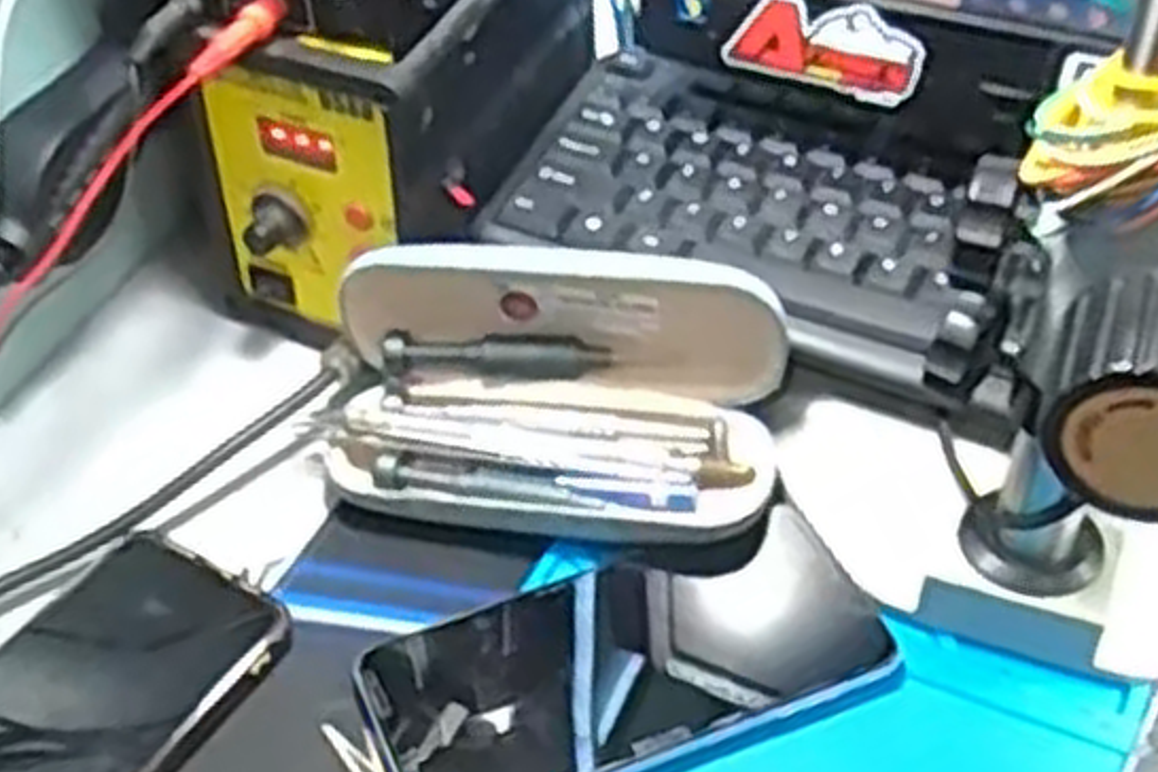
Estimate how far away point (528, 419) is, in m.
0.496
